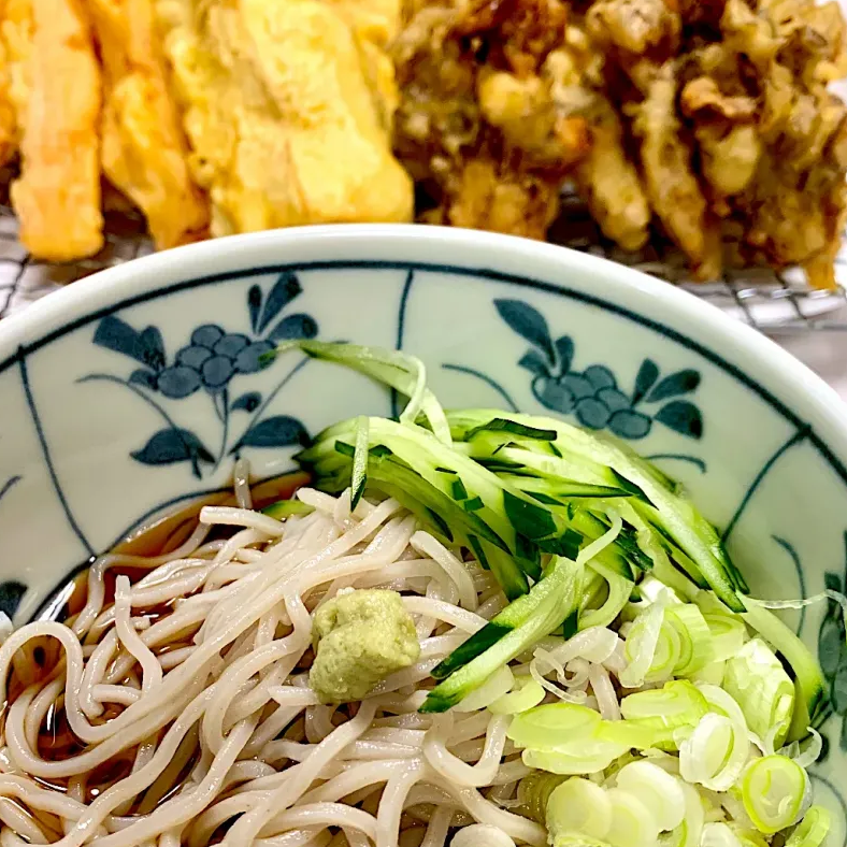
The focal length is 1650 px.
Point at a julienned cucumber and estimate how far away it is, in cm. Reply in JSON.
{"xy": [536, 518], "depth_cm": 24.8}
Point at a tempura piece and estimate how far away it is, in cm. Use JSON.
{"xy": [264, 74], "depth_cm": 34.9}
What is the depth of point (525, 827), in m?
0.233
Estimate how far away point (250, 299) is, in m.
0.277
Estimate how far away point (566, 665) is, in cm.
24.3
